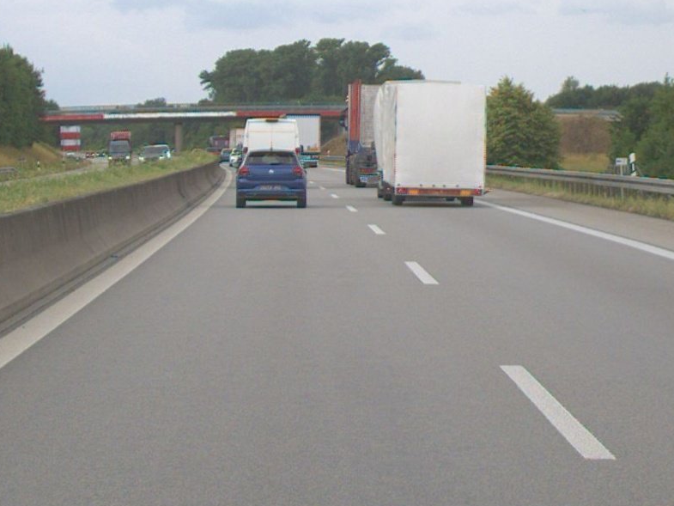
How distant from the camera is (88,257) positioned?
32449mm

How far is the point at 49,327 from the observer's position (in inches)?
938

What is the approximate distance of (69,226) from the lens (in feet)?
104

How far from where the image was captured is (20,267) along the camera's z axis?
26082mm

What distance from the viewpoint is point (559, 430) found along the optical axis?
15478mm

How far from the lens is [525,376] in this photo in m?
19.1
